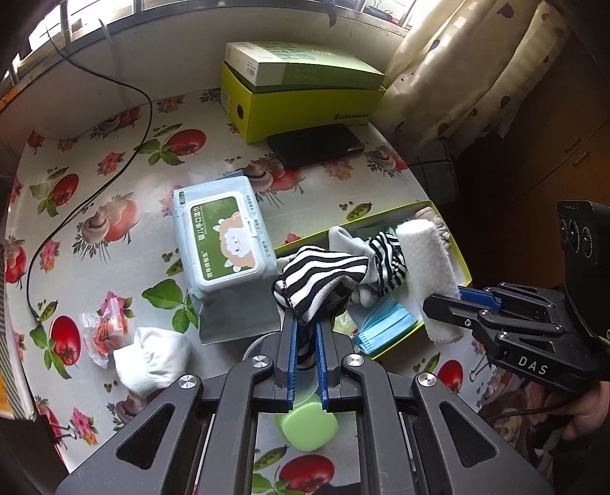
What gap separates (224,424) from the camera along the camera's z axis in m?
0.050

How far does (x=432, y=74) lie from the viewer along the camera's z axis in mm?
305

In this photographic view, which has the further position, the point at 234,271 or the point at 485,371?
the point at 485,371

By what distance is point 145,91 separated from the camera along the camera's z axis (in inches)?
11.33

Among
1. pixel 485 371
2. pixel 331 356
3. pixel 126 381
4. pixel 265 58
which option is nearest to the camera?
pixel 331 356

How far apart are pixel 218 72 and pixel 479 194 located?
977 millimetres

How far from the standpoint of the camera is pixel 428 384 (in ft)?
0.204

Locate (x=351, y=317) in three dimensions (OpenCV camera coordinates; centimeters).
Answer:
(5.8, 7.4, 27.0)

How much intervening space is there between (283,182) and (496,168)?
0.853 m

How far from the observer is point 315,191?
0.332 meters

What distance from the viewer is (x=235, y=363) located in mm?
227

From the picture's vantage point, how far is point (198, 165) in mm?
304

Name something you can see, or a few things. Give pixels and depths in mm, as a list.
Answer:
- flowered counter [114, 236]: 237 mm
- black-and-white striped sock [320, 282]: 110 mm
- wipes pack [221, 240]: 204 mm
- white sock [153, 360]: 179 mm

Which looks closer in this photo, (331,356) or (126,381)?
(331,356)

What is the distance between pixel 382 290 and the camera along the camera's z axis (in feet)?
0.847

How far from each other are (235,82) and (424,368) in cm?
50.2

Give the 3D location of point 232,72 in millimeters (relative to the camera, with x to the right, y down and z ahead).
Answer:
(-111, -285, 270)

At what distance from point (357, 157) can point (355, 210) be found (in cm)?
12.0
